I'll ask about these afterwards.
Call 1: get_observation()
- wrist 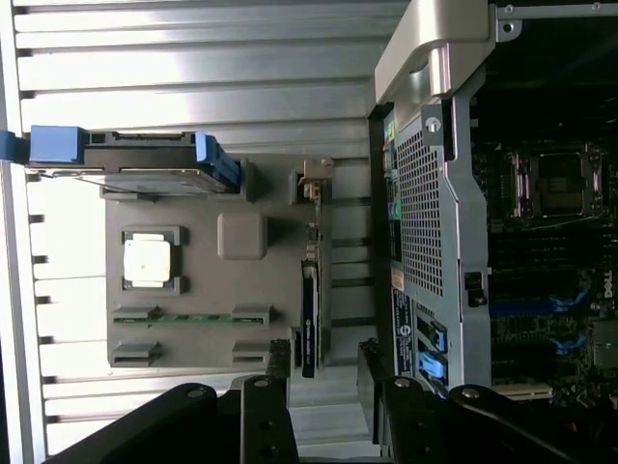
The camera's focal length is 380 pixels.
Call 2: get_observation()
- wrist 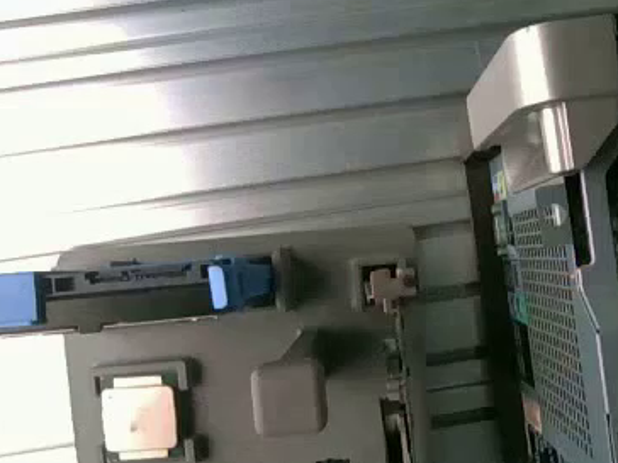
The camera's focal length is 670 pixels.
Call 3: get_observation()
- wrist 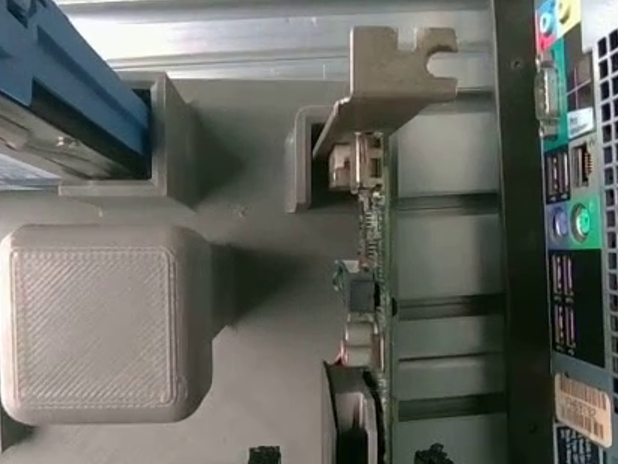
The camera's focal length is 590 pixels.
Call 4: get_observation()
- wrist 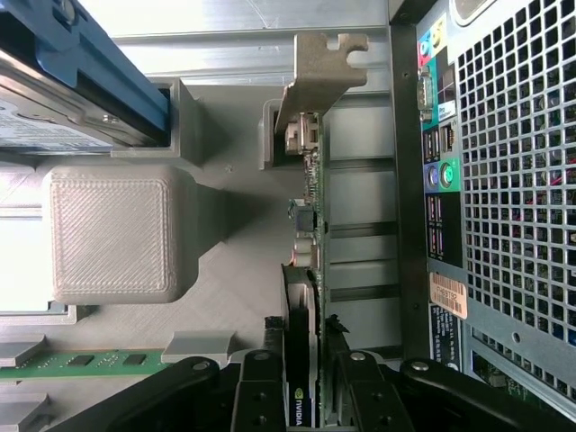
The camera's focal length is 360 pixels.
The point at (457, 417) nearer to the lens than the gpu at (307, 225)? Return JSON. {"estimate": true}
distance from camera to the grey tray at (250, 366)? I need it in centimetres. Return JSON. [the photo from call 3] {"estimate_cm": 22.3}
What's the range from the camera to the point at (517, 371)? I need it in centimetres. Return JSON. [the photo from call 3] {"estimate_cm": 21.4}
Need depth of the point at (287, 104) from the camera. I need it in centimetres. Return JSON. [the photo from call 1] {"estimate_cm": 37.2}
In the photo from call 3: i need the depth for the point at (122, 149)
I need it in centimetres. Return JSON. {"estimate_cm": 16.8}
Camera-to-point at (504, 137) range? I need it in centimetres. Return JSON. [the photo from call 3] {"estimate_cm": 21.5}
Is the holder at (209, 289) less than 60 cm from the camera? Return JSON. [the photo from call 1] {"estimate": true}
